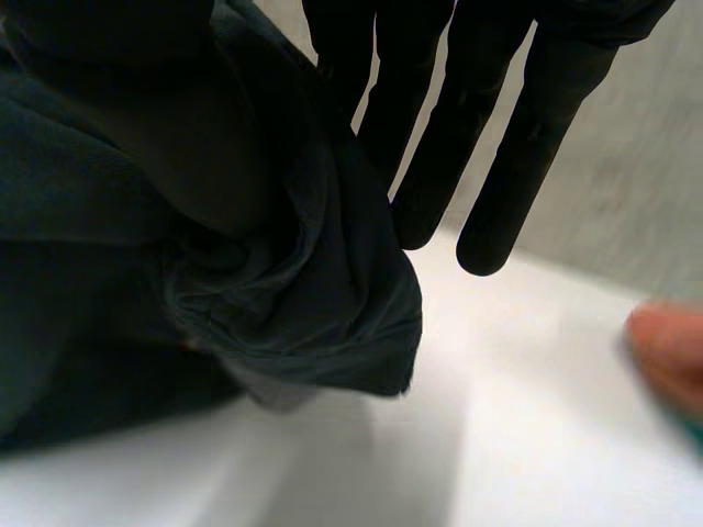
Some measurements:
**Question:** How far does the point at (695, 275) lie from the point of view of this shot? (Unit: mm) A rough figure will do. Tell me briefly.
**Answer:** It's roughly 603 mm from the lens.

**Question:** Could you check if the point at (500, 435) is closer to the camera than 500 mm? True or false?
**Answer:** true

**Question:** Which one's nearer, the point at (464, 284) or the point at (126, 477)? Tell me briefly.
**Answer:** I'd say the point at (126, 477).

**Question:** Is the point at (315, 504) more remote from the camera than the point at (638, 191)? True or false?
**Answer:** false

